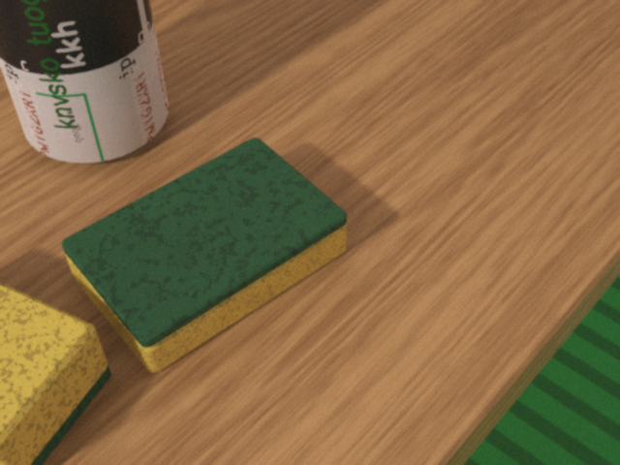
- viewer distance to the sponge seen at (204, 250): 34 cm.
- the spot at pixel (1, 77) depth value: 46 cm.
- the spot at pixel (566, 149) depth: 41 cm.
